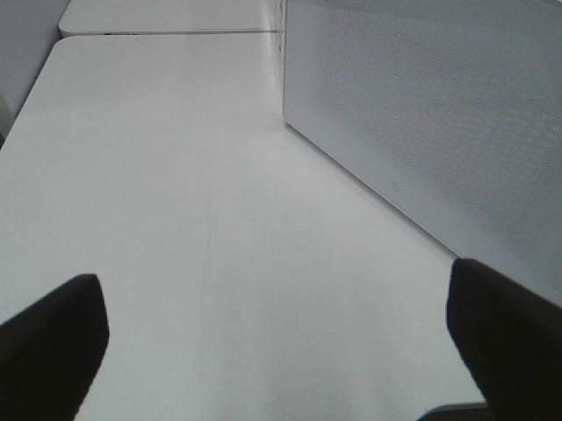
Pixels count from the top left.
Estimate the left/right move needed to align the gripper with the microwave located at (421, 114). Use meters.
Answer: Right 0.123 m.
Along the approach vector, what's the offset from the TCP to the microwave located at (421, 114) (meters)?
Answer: Around 0.260 m.
